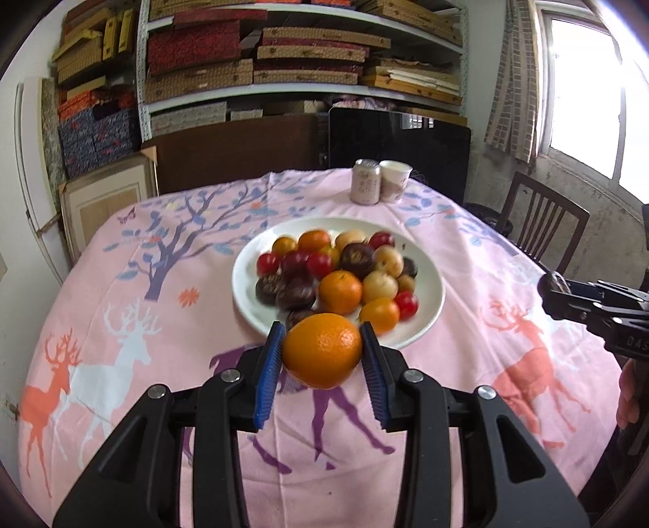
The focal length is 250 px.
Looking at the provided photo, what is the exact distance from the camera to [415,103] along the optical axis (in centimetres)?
121.9

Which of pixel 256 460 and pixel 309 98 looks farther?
pixel 309 98

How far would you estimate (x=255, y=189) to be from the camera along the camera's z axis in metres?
0.566

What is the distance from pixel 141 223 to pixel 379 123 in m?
1.148

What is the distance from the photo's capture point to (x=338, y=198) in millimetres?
548

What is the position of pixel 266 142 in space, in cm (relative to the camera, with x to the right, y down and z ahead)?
(-26.4, -60.6, 108.3)

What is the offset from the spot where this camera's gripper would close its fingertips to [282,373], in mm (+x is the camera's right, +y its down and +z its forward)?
(-36, 66, 90)

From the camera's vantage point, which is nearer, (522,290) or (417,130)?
(522,290)

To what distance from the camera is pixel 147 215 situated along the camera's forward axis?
1.565 ft

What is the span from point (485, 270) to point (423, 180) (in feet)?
3.822

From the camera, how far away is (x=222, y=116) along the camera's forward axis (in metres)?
0.997

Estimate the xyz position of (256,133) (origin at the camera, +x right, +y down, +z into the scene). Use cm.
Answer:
(-31.0, -64.1, 104.8)

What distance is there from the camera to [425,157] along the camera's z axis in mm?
1257

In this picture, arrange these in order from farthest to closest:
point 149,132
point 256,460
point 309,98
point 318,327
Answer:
point 309,98, point 149,132, point 256,460, point 318,327

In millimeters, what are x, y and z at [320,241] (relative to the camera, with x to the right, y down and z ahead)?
(-1, -35, 328)

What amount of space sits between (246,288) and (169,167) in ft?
3.524

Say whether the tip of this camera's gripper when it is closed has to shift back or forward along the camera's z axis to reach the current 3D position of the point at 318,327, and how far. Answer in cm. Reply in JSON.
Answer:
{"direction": "back", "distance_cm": 2.6}

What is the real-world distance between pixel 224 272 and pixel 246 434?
0.220m

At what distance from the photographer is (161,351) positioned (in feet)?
0.724

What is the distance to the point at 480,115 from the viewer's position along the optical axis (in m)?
1.169

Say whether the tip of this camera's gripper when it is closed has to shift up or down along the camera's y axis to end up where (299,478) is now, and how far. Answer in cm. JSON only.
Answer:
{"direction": "down", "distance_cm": 12.7}

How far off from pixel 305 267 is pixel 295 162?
1.042 metres

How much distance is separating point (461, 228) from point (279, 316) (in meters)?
0.381

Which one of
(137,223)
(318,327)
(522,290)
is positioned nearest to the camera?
(318,327)

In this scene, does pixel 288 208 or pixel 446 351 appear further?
pixel 288 208

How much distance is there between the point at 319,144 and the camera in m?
1.165

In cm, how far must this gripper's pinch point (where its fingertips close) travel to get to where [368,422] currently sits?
11.8
